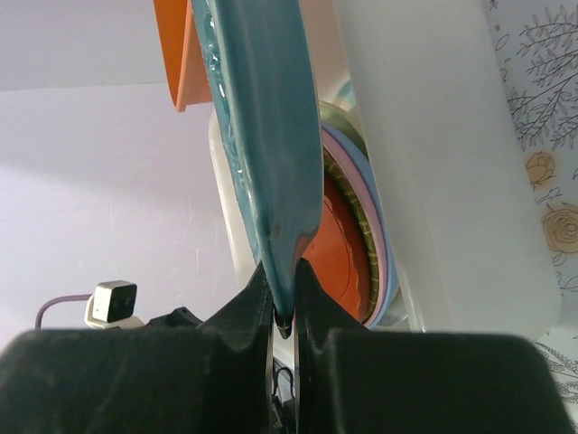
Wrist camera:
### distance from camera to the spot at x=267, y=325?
about 7.9 cm

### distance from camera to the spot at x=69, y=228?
about 83.1 cm

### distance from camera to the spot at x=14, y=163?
about 80.4 cm

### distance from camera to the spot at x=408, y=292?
about 14.7 cm

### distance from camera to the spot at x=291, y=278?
about 11.0 cm

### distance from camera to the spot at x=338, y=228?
about 26.8 cm

